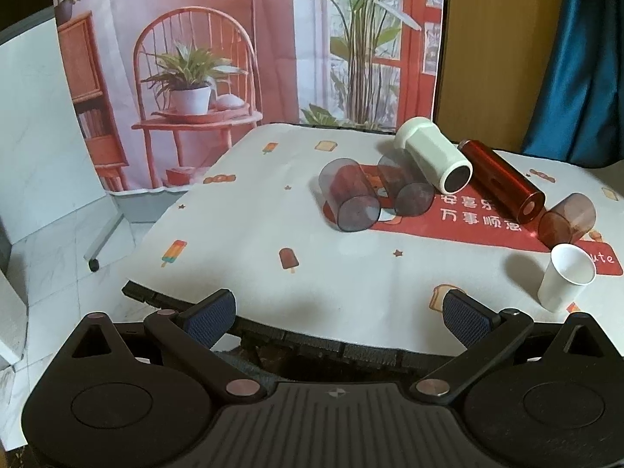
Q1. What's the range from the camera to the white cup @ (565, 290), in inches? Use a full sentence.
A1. Relative to the camera, the white cup @ (565, 290) sits at a depth of 11.7 inches.

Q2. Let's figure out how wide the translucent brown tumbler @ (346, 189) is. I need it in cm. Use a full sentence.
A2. The physical width of the translucent brown tumbler @ (346, 189) comes out to 6.3 centimetres.

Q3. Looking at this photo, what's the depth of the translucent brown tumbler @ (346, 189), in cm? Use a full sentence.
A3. The depth of the translucent brown tumbler @ (346, 189) is 42.8 centimetres.

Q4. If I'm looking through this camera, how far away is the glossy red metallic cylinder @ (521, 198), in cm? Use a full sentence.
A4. The estimated depth of the glossy red metallic cylinder @ (521, 198) from the camera is 43.9 centimetres.

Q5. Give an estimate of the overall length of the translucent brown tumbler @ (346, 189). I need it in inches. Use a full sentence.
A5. Along its longest axis, the translucent brown tumbler @ (346, 189) measures 4.4 inches.

